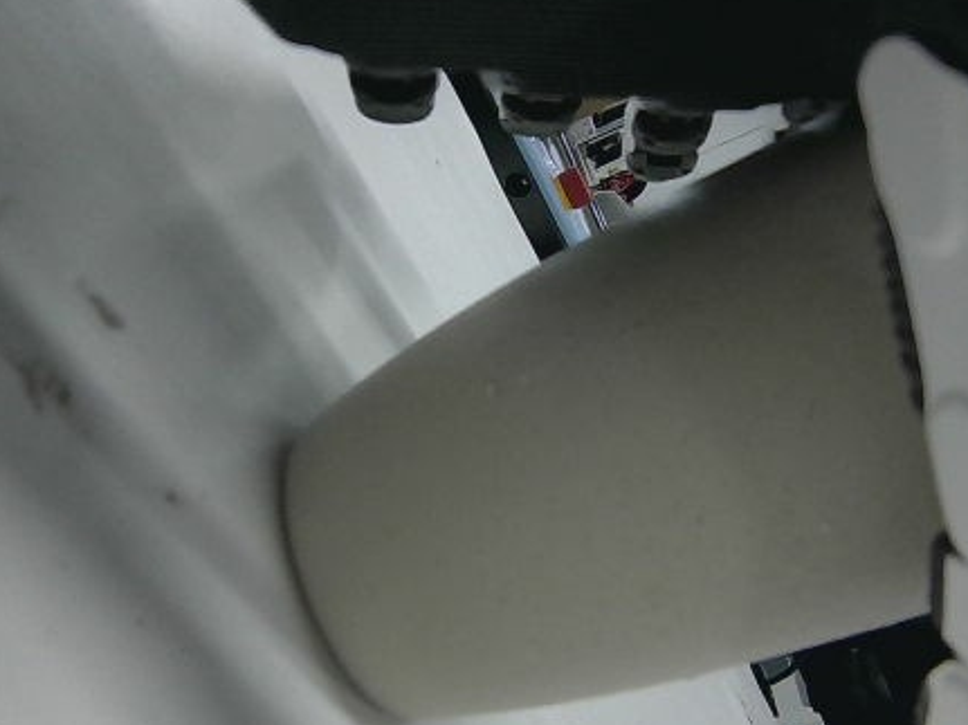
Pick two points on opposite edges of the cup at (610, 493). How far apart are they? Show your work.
Physical span ≈ 6.1 cm
Endpoints: (555, 259), (655, 683)
Span in the image = √((655 − 555)² + (683 − 259)²) = 436 px
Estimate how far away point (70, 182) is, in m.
0.140
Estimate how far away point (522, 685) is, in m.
0.149
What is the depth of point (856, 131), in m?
0.124
